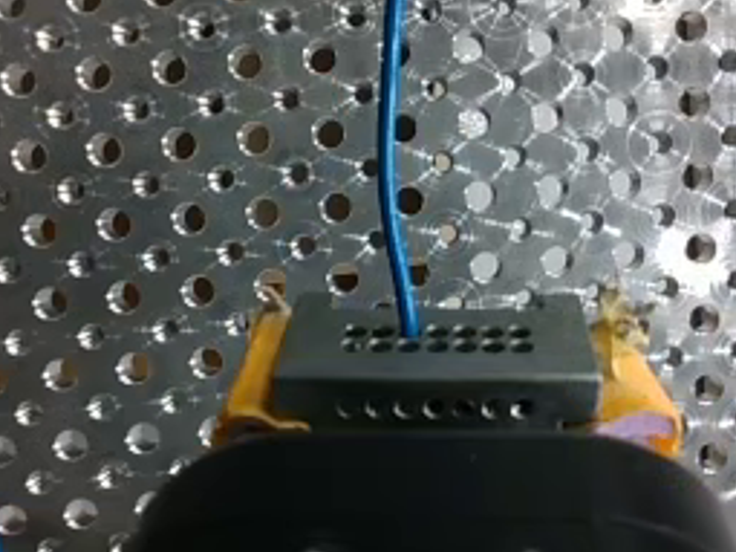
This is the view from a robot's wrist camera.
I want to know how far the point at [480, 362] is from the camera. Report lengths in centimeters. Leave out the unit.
11.0
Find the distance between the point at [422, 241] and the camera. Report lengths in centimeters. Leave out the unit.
24.0
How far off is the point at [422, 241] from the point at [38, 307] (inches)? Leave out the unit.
4.2
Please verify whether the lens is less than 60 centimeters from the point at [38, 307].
yes
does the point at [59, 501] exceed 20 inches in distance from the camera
no
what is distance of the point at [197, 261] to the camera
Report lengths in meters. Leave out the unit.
0.243
